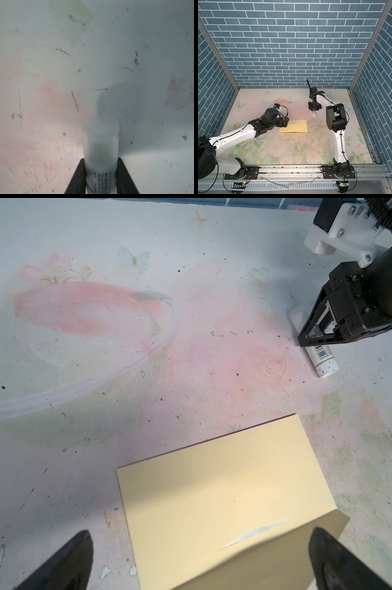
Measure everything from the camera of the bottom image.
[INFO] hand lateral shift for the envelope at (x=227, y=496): 0.032 m right
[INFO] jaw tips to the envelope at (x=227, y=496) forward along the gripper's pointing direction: 0.109 m
